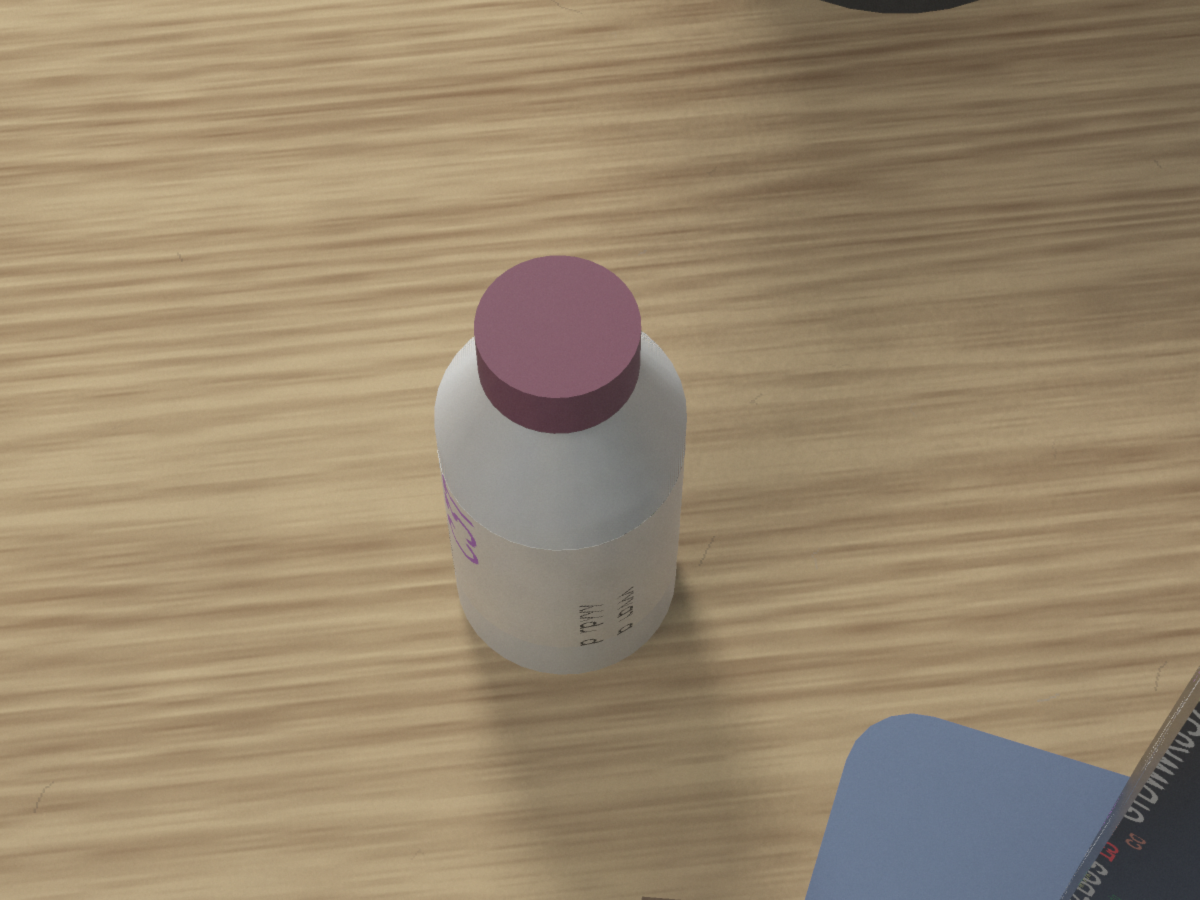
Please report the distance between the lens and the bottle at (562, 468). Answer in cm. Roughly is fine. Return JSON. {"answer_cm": 39}
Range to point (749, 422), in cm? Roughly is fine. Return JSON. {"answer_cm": 49}
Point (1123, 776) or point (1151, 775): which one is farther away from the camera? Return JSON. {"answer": "point (1123, 776)"}
